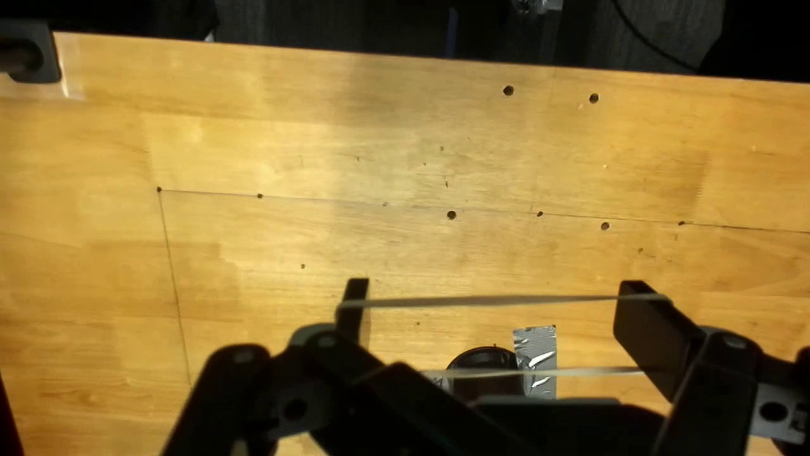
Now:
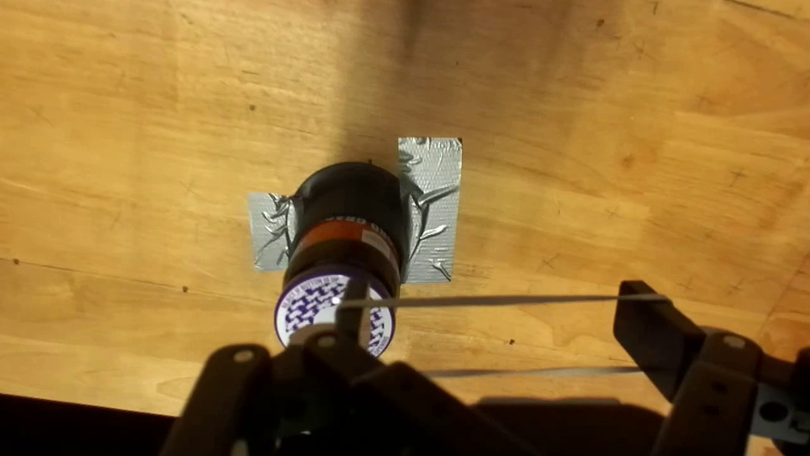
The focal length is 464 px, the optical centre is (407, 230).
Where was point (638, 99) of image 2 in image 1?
[673, 288]
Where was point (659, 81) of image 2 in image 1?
[685, 276]
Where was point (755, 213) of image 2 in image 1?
[773, 346]
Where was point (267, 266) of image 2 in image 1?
hidden
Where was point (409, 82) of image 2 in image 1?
[517, 297]
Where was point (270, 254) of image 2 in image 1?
hidden
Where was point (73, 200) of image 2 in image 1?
hidden
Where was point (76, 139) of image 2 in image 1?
hidden
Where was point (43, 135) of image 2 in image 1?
hidden
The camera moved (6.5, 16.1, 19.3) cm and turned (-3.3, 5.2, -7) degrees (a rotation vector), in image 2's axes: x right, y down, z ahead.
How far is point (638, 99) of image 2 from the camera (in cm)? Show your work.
Match in image 1: (673, 288)
Lens distortion: small
With the camera's turn undone = (673, 288) rotated by (3.3, -5.2, 7) degrees = (611, 287)
Parallax in y = 287 - 99 = 188 px
Pixels from centre = 287 - 230 = 57 px
Depth = (focal length · move down - pixels from centre · move ahead) / parallax = (464 · 16.1 - 57 · 19.3) / 188 = (7470.4 - 1100.1) / 188 = 6370.3 / 188 = 33.9 cm
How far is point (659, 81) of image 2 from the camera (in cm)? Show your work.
Match in image 1: (685, 276)
Lens distortion: small
With the camera's turn undone = (685, 276) rotated by (3.3, -5.2, 7) degrees = (624, 277)
Parallax in y = 277 - 81 = 196 px
Pixels from centre = 277 - 230 = 47 px
Depth = (focal length · move down - pixels from centre · move ahead) / parallax = (464 · 16.1 - 47 · 19.3) / 196 = (7470.4 - 907.1) / 196 = 6563.3 / 196 = 33.5 cm
